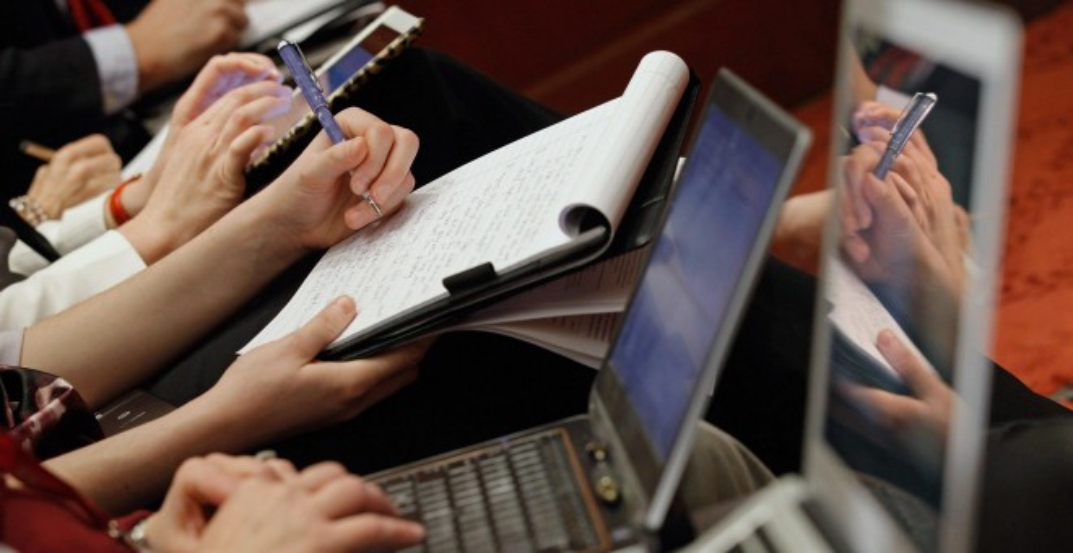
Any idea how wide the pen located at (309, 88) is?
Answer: Around 0.011 m
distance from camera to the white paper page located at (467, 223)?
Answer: Around 0.915 m
